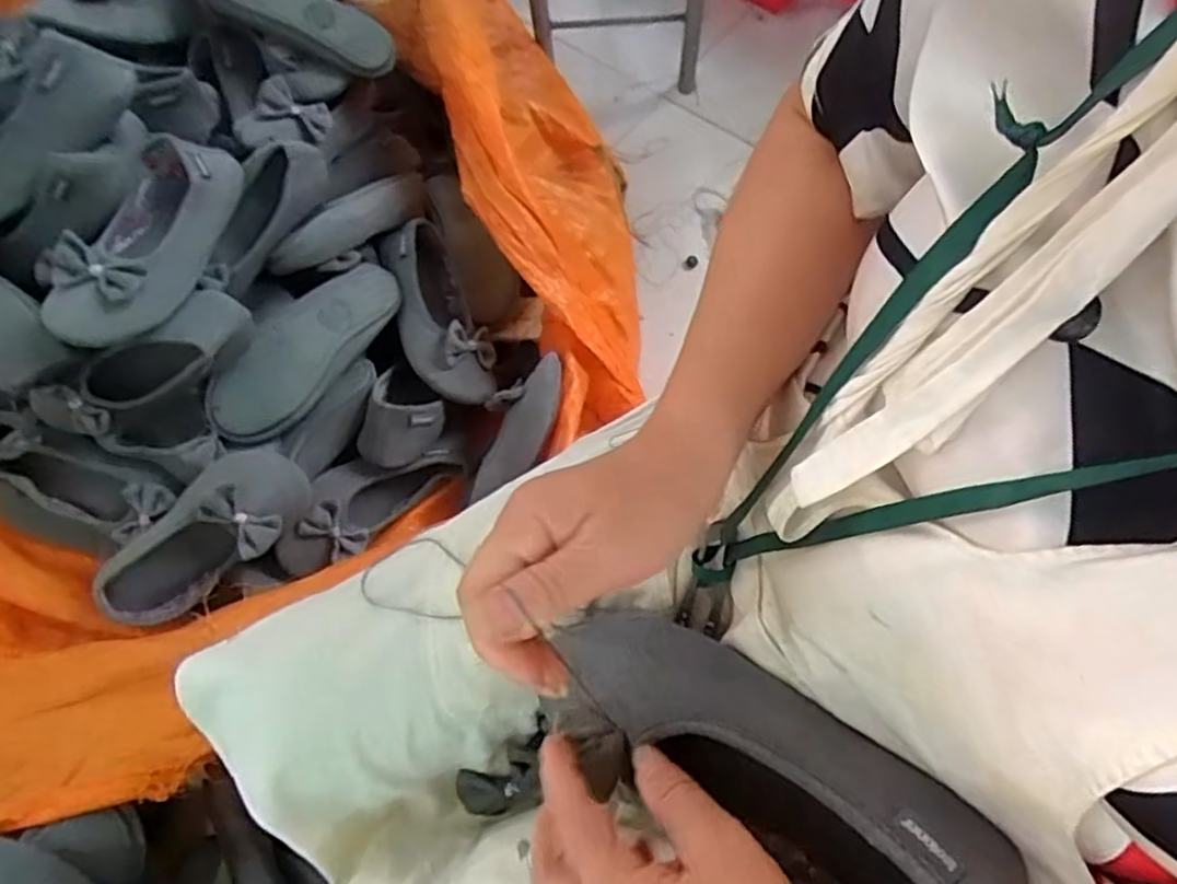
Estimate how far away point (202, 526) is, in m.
0.688
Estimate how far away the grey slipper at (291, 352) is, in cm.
79.2
